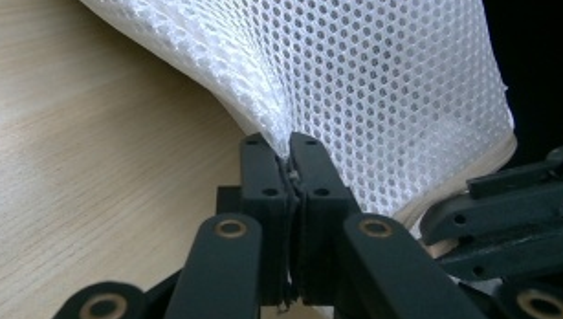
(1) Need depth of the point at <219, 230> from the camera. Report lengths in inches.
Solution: 2.8in
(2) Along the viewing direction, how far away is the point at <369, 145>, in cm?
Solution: 17.2cm
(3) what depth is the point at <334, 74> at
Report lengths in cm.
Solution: 16.6cm
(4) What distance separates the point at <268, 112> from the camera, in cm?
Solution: 10.7cm
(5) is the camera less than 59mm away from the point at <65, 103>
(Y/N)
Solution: N
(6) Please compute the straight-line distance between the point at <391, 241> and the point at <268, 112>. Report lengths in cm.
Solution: 5.1cm
